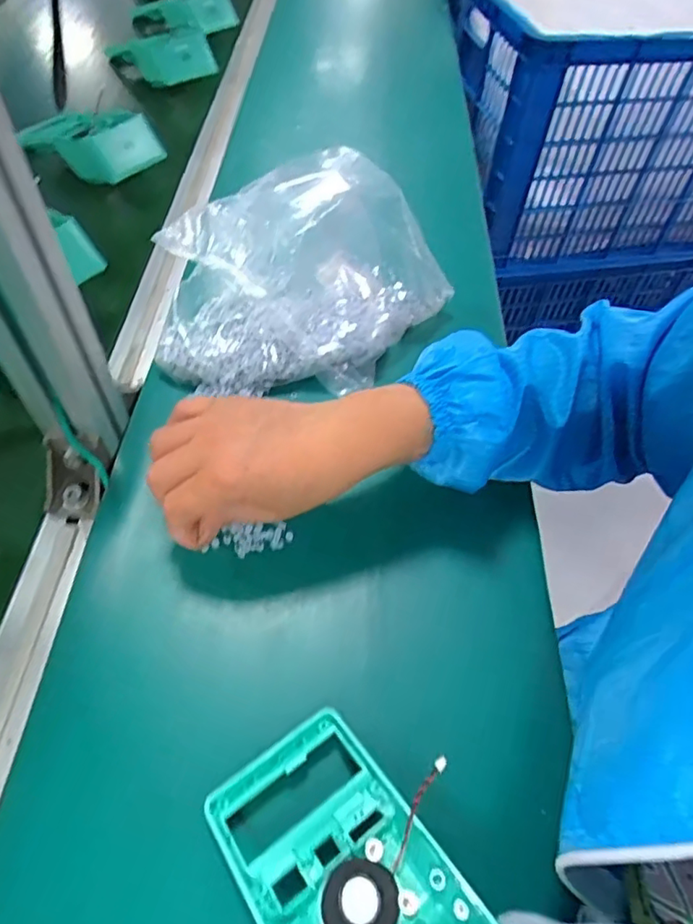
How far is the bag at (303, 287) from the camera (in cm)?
46.4
